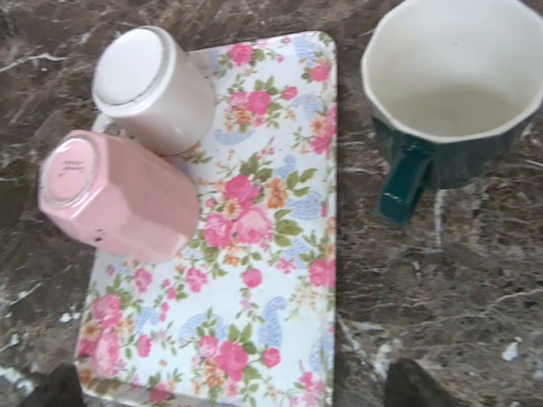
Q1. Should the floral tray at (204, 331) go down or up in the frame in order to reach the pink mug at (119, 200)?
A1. up

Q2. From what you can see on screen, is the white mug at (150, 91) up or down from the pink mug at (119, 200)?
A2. up

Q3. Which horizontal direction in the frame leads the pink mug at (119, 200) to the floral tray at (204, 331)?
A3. right

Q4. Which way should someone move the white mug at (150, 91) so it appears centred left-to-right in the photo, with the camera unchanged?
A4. right

